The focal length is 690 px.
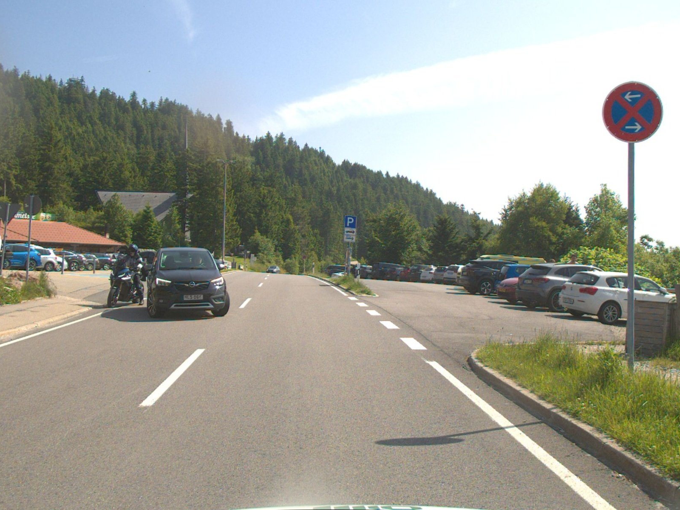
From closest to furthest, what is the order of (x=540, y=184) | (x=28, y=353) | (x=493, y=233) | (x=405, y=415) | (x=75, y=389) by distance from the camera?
1. (x=405, y=415)
2. (x=75, y=389)
3. (x=28, y=353)
4. (x=540, y=184)
5. (x=493, y=233)

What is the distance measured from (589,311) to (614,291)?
2.92 feet

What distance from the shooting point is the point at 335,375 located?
8.59 metres

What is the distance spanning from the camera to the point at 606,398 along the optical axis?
616 centimetres

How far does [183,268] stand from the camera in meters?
16.4

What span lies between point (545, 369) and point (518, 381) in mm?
340

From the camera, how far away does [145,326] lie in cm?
1413

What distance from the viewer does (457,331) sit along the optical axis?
13.7m

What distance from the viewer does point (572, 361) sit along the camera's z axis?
7856 mm

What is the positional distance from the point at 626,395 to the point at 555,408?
0.73 m

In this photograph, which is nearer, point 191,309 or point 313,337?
point 313,337

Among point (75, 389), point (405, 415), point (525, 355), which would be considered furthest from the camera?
point (525, 355)

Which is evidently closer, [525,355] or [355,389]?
[355,389]

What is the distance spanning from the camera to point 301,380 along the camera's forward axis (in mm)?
8305

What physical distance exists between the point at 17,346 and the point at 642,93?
32.4 feet

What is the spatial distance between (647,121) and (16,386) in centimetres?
744

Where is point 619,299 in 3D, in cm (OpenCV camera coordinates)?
(804, 123, 1987)

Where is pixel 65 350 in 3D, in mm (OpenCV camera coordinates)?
(-4365, 1450, 10871)

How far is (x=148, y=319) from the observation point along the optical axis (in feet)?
51.3

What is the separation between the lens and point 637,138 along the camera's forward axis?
6.96 m

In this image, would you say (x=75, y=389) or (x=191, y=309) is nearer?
(x=75, y=389)

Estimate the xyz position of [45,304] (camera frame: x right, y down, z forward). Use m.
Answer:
(-7.88, 1.26, 18.27)

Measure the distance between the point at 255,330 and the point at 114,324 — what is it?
11.2 feet
